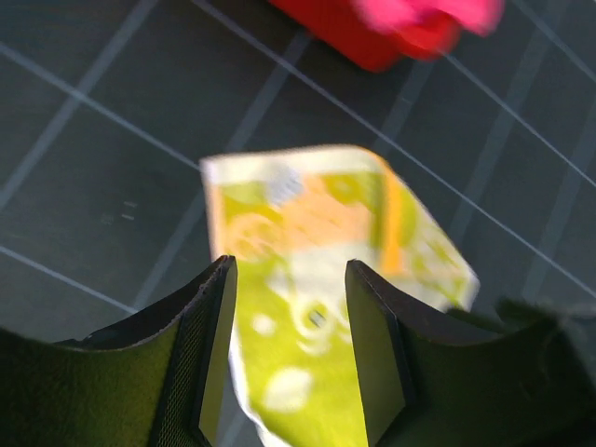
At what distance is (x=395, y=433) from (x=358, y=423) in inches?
9.53

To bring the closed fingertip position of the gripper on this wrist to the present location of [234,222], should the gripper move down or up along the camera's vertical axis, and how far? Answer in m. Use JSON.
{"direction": "up", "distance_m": 0.021}

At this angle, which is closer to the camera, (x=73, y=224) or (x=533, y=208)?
(x=73, y=224)

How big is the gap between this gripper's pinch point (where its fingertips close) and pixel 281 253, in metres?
0.128

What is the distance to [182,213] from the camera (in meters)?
0.258

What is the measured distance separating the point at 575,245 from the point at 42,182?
1.589 feet

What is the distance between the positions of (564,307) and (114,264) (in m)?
0.424

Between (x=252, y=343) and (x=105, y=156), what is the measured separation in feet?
0.539

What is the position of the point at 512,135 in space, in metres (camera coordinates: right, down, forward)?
(0.213, -0.090, 0.361)

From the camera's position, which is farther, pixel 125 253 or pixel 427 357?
pixel 125 253

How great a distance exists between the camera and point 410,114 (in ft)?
1.058

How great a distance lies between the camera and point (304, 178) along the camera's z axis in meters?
0.285

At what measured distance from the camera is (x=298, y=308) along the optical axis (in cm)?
28.0

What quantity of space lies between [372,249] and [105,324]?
0.203 metres

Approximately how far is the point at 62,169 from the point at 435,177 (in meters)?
0.291

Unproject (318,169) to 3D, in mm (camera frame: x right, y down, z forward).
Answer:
(15, -44, 288)

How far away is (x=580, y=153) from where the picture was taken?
0.391 metres

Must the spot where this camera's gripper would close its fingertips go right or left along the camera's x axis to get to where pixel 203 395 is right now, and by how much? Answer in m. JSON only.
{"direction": "left", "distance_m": 0.022}

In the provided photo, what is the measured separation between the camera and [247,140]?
0.275m

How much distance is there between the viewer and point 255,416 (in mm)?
264

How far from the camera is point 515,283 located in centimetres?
35.4

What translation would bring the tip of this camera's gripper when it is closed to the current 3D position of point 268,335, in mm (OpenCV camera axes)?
(-19, 63, 121)

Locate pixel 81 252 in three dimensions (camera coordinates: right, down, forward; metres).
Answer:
(-0.142, 0.018, 0.237)

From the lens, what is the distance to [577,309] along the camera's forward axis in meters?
0.380

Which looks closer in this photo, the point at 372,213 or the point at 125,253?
the point at 125,253

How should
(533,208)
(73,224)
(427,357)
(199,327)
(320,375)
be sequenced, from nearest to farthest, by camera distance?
(427,357), (199,327), (73,224), (320,375), (533,208)

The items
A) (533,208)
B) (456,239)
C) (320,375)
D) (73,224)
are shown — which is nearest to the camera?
(73,224)
